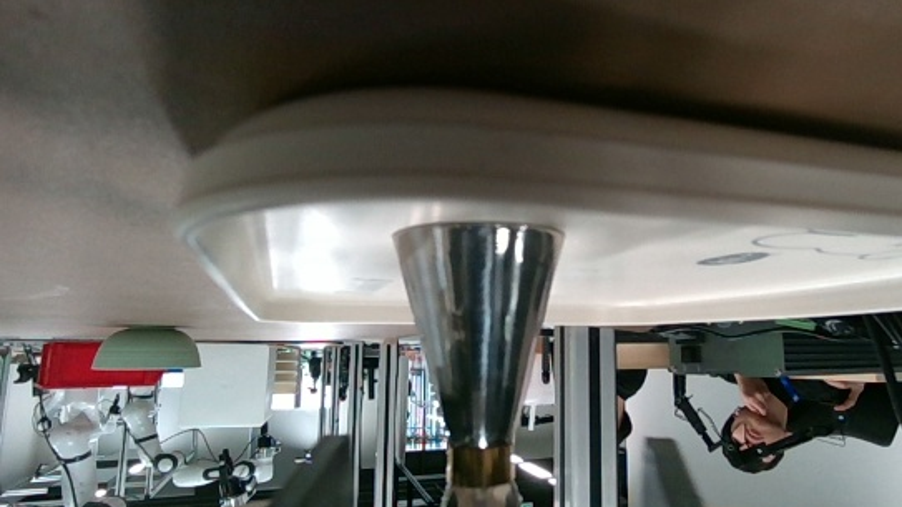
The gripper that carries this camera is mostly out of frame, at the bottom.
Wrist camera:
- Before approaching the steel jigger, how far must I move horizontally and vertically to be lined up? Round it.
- 0 cm left / 6 cm up
